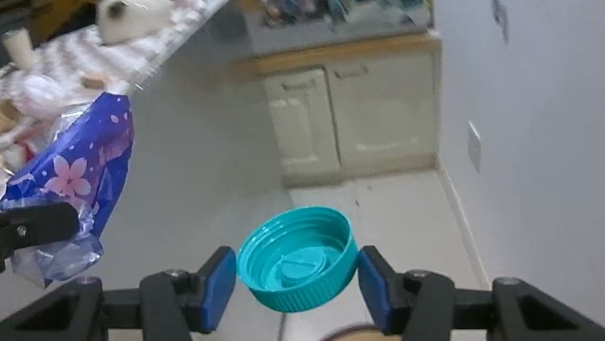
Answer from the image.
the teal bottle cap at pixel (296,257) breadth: 4.1 cm
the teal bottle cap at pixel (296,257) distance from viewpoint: 14.9 cm
